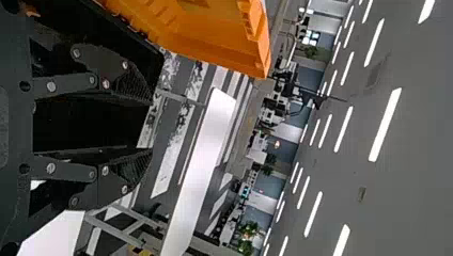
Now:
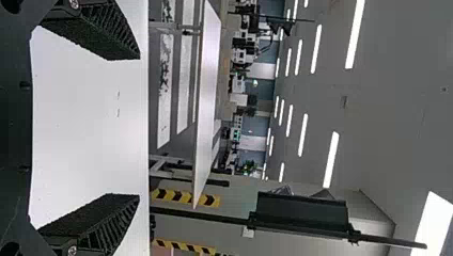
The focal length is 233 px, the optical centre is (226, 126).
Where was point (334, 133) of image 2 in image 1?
[345, 227]
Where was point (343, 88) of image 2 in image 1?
[363, 179]
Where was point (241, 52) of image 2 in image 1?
[270, 113]
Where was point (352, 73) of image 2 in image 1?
[374, 166]
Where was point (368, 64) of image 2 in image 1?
[392, 164]
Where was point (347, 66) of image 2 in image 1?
[371, 158]
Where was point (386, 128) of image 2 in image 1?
[402, 246]
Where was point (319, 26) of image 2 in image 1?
[351, 107]
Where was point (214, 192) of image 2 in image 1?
out of view
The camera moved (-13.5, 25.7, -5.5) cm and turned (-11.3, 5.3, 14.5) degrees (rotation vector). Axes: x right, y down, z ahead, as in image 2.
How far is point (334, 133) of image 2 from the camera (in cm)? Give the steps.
In image 1: (345, 227)
Lens distortion: small
With the camera's turn undone = (345, 227) rotated by (11.3, -5.3, -14.5) degrees = (328, 147)
Disparity in y = 147 - 133 = 14 px
Pixels from centre = 147 - 126 = 21 px
Depth = (focal length × move down - pixels from centre × move ahead) / disparity = (233 × 25.7 - 21 × (-5.5)) / 14 = (5988.1 - (-115.5)) / 14 = 6103.6 / 14 = 436.0 cm
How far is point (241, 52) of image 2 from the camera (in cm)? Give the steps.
In image 1: (270, 113)
Lens distortion: small
With the camera's turn undone = (270, 113) rotated by (11.3, -5.3, -14.5) degrees = (239, 58)
Disparity in y = 58 - 52 = 6 px, too small to triangulate
Estimated depth ≈ 916.0 cm
